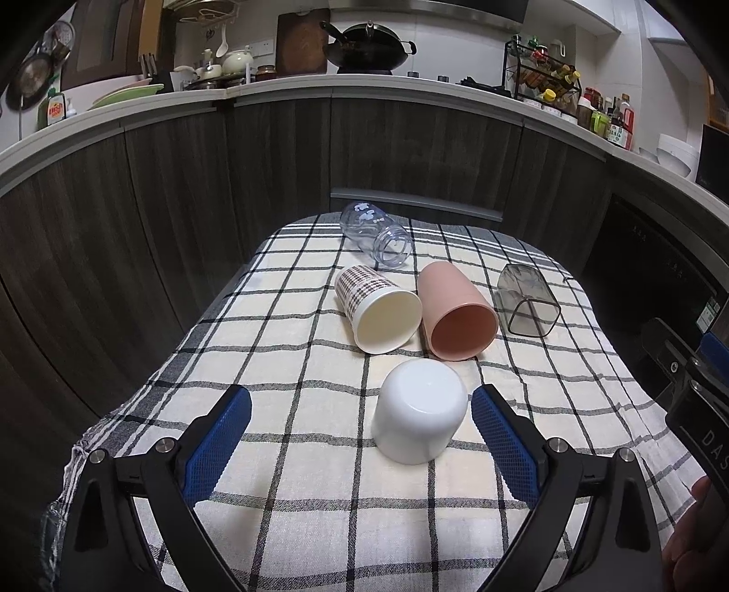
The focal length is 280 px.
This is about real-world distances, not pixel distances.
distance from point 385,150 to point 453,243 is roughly 471 millimetres
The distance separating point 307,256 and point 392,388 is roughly 302 millimetres.
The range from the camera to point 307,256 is 431 millimetres.
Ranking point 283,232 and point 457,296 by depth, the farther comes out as point 283,232.
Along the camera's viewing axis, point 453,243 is 494 millimetres out.
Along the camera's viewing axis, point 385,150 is 766 millimetres out.
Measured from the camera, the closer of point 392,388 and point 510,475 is point 510,475.
